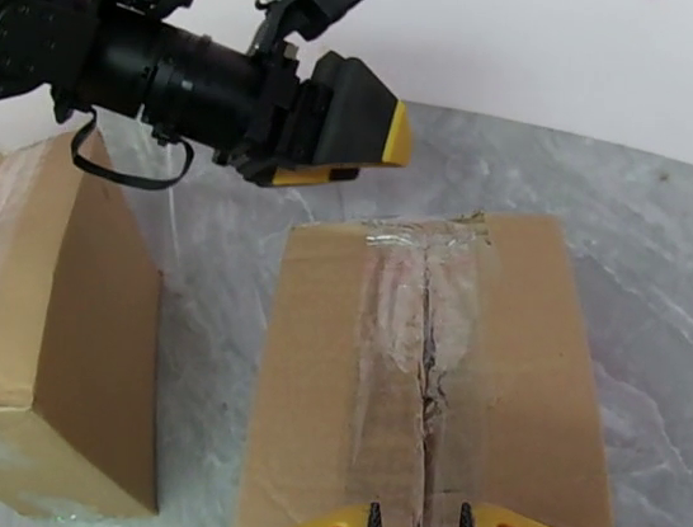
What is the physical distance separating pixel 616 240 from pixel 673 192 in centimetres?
11.1

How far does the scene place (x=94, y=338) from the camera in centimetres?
29.6

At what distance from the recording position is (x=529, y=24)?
486 millimetres

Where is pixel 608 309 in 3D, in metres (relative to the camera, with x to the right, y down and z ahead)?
(0.210, 0.038, 0.395)

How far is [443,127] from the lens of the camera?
22.68 inches

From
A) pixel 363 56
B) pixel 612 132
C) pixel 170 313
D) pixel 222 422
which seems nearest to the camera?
pixel 222 422

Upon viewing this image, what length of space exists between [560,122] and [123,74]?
18.60 inches

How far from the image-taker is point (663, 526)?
0.894ft

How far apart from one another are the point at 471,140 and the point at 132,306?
0.38 m

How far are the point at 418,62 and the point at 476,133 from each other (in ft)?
0.35

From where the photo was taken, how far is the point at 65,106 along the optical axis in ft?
0.78

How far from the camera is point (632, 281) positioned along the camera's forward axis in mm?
410

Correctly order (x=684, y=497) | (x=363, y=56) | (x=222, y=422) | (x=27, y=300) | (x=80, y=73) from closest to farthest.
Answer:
(x=80, y=73) < (x=27, y=300) < (x=684, y=497) < (x=222, y=422) < (x=363, y=56)

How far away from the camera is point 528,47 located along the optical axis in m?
0.51

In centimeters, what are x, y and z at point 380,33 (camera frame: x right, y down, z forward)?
(3.3, -26.0, 56.9)

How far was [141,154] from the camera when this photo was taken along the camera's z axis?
0.61m

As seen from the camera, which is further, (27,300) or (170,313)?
(170,313)

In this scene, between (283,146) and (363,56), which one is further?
(363,56)

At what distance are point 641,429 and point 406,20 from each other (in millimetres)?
467

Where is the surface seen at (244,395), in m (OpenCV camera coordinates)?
(-0.077, 0.097, 0.384)

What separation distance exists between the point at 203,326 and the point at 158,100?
222 mm

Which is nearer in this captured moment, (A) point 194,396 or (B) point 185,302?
(A) point 194,396

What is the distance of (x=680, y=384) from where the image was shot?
34.0 cm
